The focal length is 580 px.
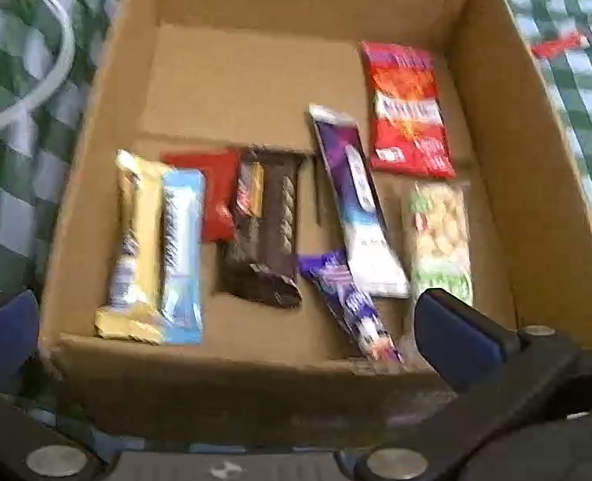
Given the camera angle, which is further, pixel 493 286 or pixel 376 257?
pixel 493 286

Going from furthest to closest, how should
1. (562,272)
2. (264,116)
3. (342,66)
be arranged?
(342,66), (264,116), (562,272)

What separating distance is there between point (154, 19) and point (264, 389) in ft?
1.070

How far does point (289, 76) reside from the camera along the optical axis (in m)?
0.465

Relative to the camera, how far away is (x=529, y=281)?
0.363 meters

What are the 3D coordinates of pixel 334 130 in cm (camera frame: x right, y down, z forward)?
(2.9, -8.1, 42.6)

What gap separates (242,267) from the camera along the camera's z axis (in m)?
0.350

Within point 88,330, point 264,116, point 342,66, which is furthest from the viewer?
point 342,66

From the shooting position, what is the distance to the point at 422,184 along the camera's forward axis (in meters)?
0.426

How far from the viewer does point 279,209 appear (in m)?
0.379

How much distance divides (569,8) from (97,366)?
664mm

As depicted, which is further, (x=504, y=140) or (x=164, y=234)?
(x=504, y=140)

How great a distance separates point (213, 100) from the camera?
0.438 metres

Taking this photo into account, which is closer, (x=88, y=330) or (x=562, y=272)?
(x=88, y=330)

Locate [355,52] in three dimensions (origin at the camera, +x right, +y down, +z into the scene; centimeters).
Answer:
(5.5, -16.5, 49.4)

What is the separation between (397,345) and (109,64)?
0.237 metres

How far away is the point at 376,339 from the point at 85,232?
0.542 feet

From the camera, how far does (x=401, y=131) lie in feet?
1.433

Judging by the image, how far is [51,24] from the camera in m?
0.352

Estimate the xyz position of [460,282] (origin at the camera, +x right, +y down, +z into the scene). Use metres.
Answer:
(0.102, 0.028, 0.351)

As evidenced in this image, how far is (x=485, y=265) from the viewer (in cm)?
39.8

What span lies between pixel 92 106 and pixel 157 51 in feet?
0.616

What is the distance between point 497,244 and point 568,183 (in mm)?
93
